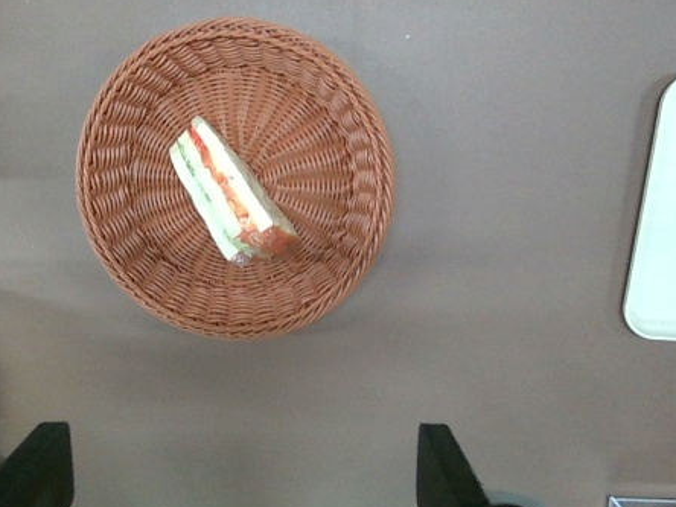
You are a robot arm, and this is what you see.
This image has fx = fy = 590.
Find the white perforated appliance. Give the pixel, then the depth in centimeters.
not visible
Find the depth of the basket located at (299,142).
57.0 cm
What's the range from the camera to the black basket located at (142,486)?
not in the image
